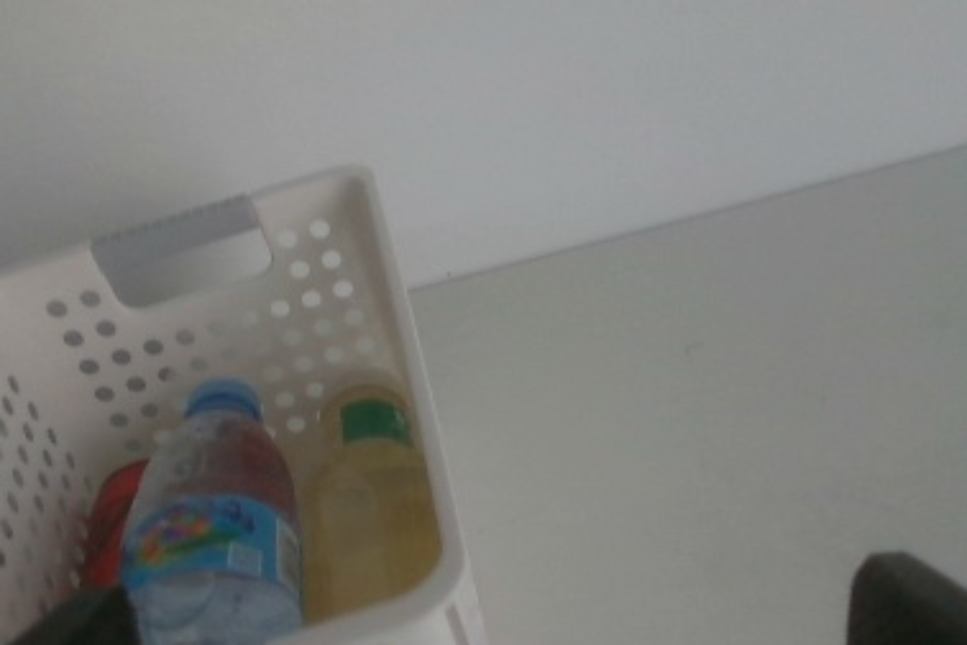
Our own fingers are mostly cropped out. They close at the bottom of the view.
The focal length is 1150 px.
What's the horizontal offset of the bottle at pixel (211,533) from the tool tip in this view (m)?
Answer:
Left by 0.094 metres.
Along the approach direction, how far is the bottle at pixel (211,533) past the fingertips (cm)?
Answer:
25.0 centimetres.
